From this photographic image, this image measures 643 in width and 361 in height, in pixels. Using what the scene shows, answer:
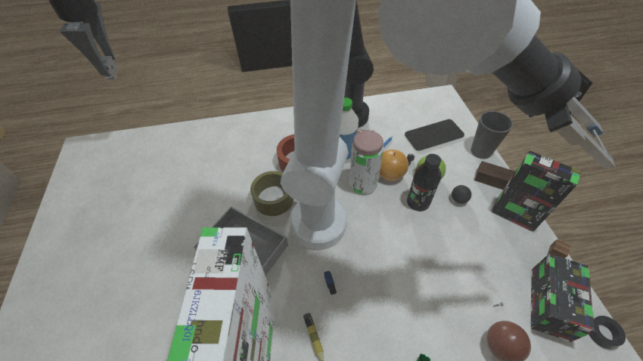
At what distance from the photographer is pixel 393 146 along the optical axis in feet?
2.972

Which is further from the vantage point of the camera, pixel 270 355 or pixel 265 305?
pixel 270 355

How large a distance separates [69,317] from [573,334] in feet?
2.961

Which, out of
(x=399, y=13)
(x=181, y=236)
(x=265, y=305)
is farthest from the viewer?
(x=181, y=236)

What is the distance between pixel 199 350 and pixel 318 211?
0.350 meters

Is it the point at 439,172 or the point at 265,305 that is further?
the point at 439,172

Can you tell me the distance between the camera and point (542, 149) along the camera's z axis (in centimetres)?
173.6

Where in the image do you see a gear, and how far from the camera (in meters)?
[110,66], 0.733 meters

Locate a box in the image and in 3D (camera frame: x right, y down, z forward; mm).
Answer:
[561,298], at (408, 201, 581)

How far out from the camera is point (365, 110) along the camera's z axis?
0.942m

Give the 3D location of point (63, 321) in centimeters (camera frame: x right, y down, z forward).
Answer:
(-48.3, 26.3, 64.9)

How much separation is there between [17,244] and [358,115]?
5.102 feet

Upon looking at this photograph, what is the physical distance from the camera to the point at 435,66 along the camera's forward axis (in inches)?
10.70

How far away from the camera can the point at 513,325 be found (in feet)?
1.860

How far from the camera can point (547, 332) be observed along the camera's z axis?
0.610 meters

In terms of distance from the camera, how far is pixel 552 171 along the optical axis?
624 mm

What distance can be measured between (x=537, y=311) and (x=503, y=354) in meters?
0.120

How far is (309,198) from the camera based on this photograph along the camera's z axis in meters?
0.595

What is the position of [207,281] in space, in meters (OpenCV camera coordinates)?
(-0.128, 0.113, 0.387)
